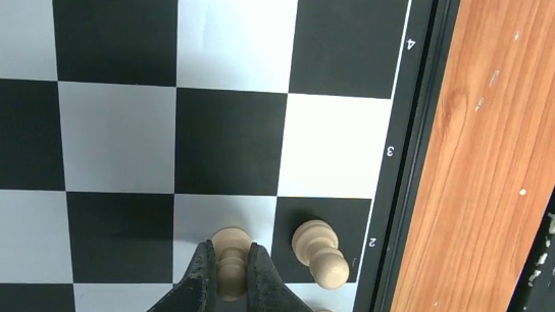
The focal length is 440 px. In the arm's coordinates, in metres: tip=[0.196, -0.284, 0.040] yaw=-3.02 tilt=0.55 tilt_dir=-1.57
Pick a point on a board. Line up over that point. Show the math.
Board: at (150, 100)
Going straight down, the gripper lands at: (232, 240)
Gap right in the picture ≈ -0.026 m
Gap up in the picture ≈ 0.051 m
Picture right, in the arm's axes = (cos(yaw), sin(yaw)) = (cos(-3.02), sin(-3.02)) = (-0.993, -0.121)
Picture up, in the arm's axes = (-sin(yaw), cos(yaw)) = (0.121, -0.993)
Move = gap right · picture right + gap up · picture up = -0.026 · (-0.993, -0.121) + 0.051 · (0.121, -0.993) = (0.032, -0.047) m
Target = tip + move = (0.196, -0.284) + (0.032, -0.047) = (0.228, -0.331) m
Length of the move = √(0.032² + (-0.047)²) = 0.057 m
Lined up before moving (within 0.02 m)? 0.057 ≥ 0.02, so no
